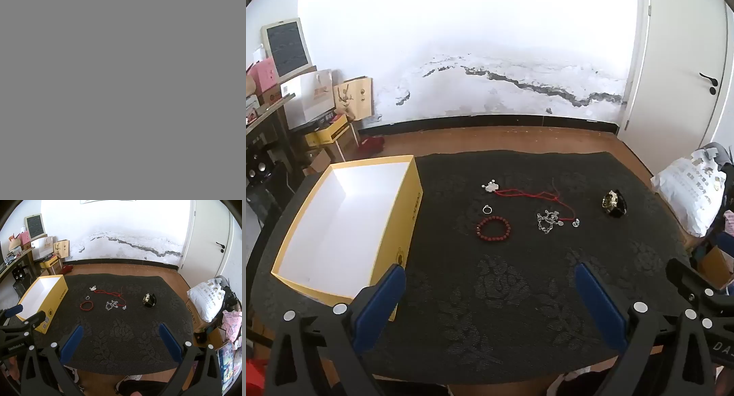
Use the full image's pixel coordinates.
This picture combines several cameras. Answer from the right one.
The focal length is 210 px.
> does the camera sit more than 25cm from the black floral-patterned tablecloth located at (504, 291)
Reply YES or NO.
YES
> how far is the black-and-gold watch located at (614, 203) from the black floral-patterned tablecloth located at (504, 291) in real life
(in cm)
That's roughly 31.6cm.
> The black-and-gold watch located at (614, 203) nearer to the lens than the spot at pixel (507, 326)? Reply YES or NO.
NO
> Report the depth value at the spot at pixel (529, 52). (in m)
Looks like 1.298m.
